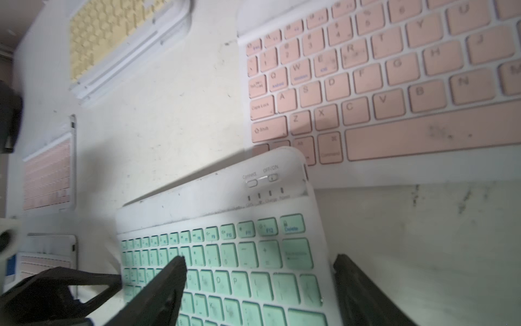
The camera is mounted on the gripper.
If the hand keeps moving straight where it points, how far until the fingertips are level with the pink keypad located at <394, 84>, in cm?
5.9 centimetres
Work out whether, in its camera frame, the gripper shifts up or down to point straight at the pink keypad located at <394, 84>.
Up
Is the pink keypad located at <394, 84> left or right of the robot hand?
Right
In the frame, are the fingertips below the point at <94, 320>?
No
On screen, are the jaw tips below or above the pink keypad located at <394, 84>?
Below
